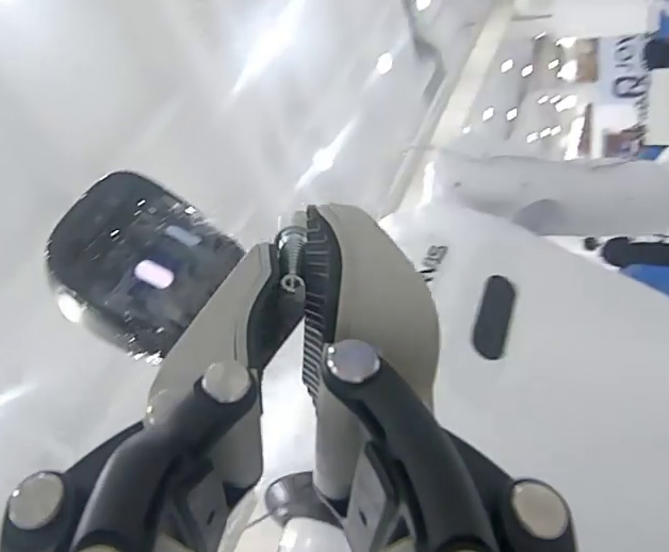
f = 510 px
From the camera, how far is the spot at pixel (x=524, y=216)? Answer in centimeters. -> 57.5 cm.
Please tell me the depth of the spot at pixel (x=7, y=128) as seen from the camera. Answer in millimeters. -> 2875 mm.
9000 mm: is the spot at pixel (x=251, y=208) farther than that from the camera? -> Nope.
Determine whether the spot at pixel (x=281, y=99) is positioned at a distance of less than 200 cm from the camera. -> Nope.
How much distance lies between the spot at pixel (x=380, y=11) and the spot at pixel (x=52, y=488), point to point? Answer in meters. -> 5.675 m.
